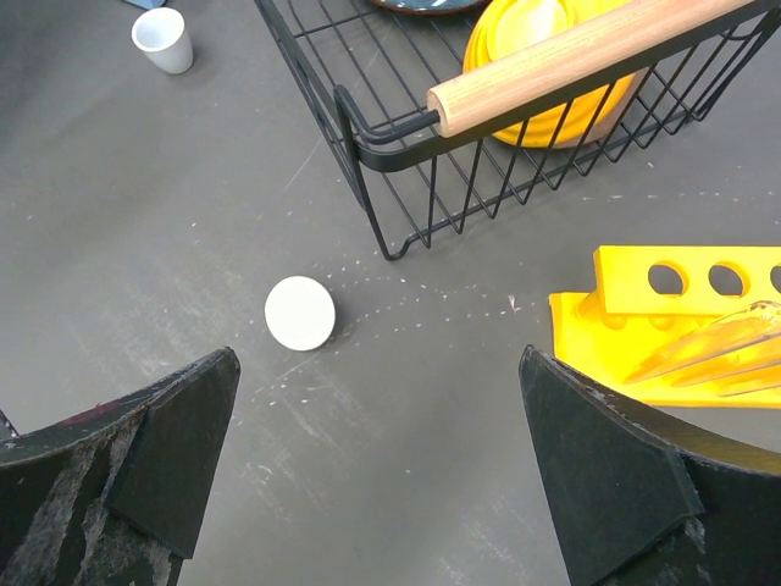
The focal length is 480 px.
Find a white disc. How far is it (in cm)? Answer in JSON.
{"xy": [299, 305], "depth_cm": 33.9}
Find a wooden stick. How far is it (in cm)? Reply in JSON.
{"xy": [492, 90], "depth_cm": 17.0}
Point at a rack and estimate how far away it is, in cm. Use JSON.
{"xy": [367, 64], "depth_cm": 41.8}
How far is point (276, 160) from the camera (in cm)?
39.8
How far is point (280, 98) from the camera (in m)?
0.419
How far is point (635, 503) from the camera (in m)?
0.082
